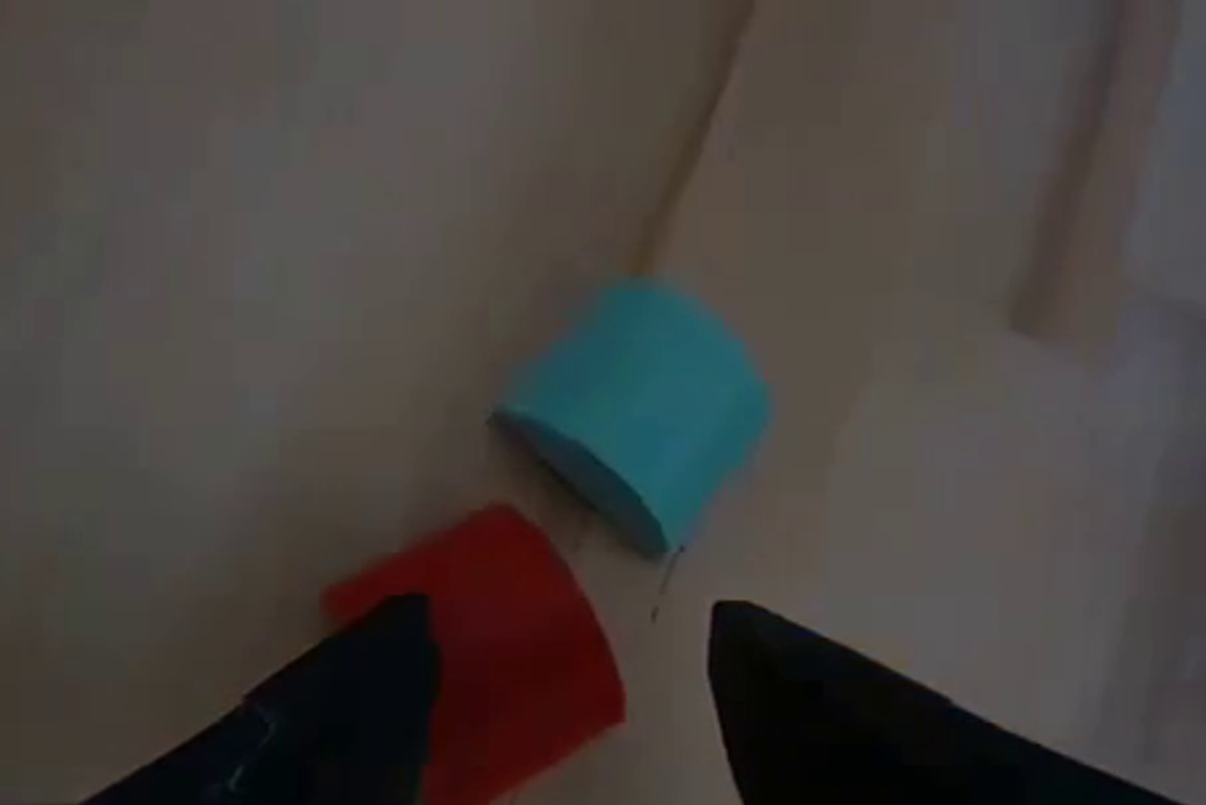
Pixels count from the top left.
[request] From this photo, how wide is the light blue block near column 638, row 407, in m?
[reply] 0.031
